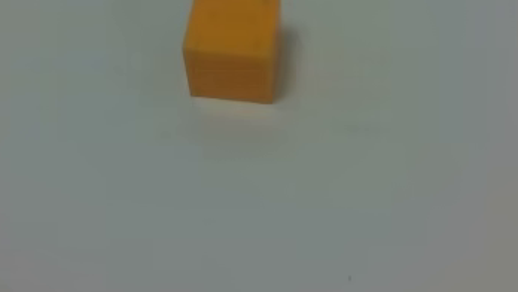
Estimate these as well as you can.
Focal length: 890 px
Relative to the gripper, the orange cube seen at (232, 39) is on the right.
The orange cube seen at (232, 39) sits 0.390 metres from the camera.
